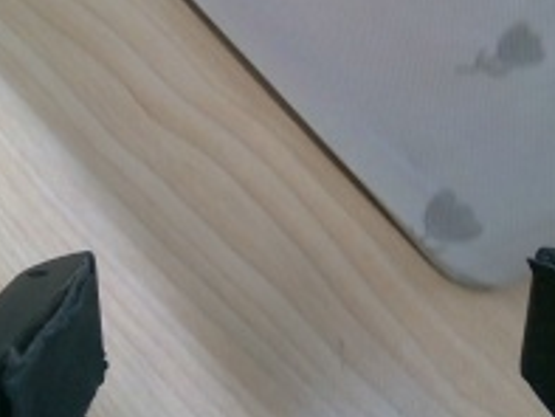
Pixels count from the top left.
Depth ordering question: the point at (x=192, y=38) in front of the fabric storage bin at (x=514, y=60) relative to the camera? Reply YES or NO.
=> NO
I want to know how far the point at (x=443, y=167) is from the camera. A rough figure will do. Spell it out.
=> Eighteen centimetres
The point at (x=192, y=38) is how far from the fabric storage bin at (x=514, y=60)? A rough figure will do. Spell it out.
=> Twelve centimetres
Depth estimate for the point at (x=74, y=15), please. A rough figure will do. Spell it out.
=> Twenty-one centimetres
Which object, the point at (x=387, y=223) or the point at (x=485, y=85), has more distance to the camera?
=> The point at (x=387, y=223)
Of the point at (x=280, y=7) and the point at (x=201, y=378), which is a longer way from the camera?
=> The point at (x=280, y=7)
